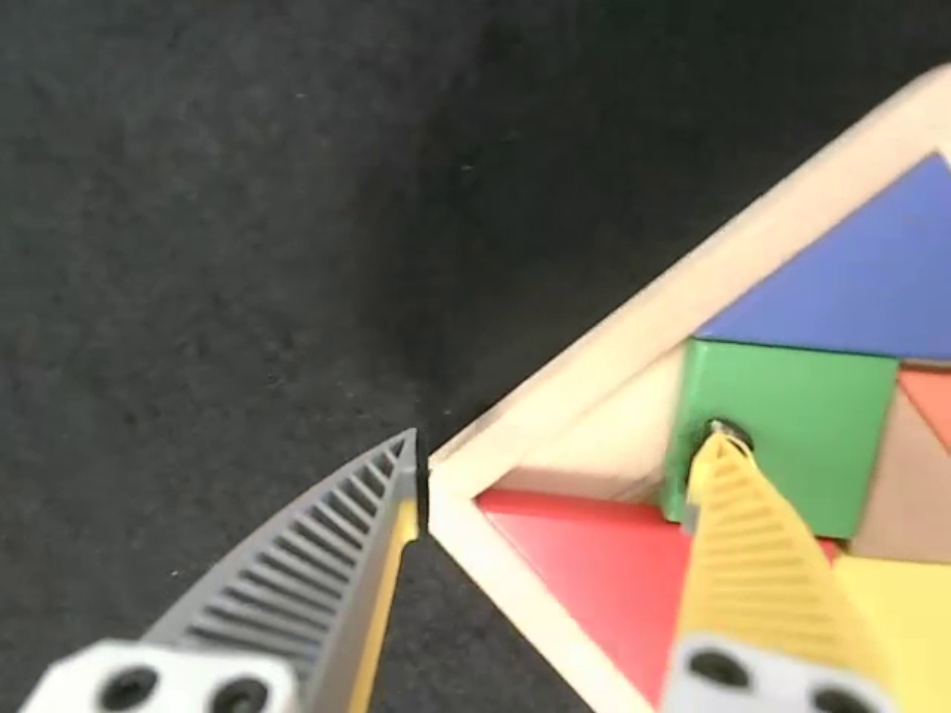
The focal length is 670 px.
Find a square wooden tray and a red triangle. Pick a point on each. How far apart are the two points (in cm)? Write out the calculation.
Square wooden tray: pixel (669, 288), depth ~ 11.3 cm
Red triangle: pixel (587, 542), depth ~ 12.6 cm
Gap in the image plane ~ 4.8 cm
Depth gap = 12.6 - 11.3 = 1.3 cm
Distance = sqrt(gap in the image plane**2 + depth gap**2) = sqrt(4.8**2 + 1.3**2) = 5.0 cm
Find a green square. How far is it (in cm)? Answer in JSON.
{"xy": [788, 407], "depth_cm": 11.7}
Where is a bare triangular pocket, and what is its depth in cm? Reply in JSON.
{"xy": [618, 438], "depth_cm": 12.5}
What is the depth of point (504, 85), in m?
0.110
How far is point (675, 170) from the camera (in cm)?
11.2
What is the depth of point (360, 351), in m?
0.125
